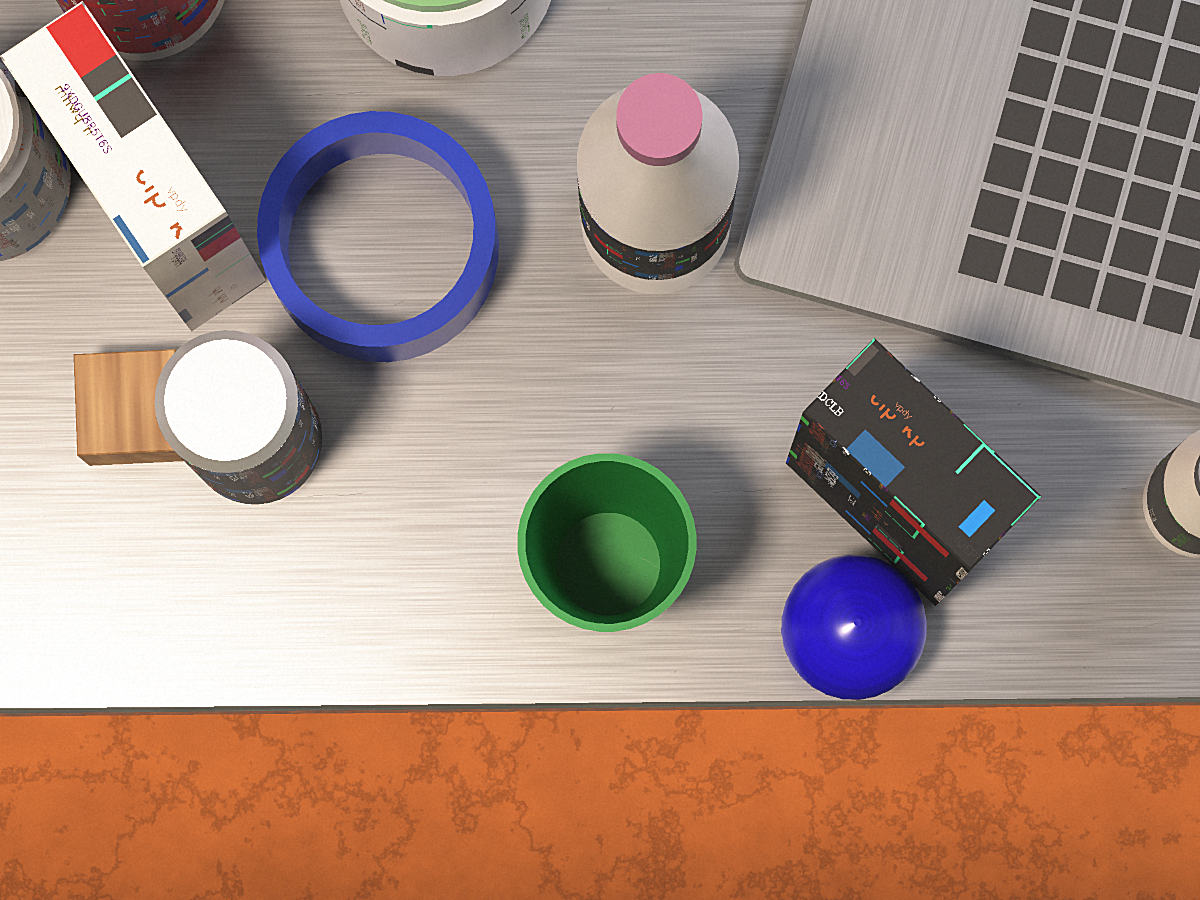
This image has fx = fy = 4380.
Distance of the box at (907, 472) from the lens? Measure in meters. Return JSON. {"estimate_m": 1.56}
Which of the spot at pixel (647, 724) and the cube at (119, 408) is at the greater distance from the camera? Return JSON. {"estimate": "spot at pixel (647, 724)"}
Distance of the ball at (853, 627) from the lens? Measure in meters. Return JSON. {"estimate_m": 1.68}
Tell me the distance from the viewpoint to the can at (238, 417). Measure in meters. Return JSON. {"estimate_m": 1.61}
What depth would a depth sensor at the camera report for the spot at pixel (836, 571)? Measure in meters. Return JSON. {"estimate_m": 1.69}
Let me know the depth of the spot at pixel (390, 677). Measure in meters. Return JSON. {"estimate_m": 1.73}
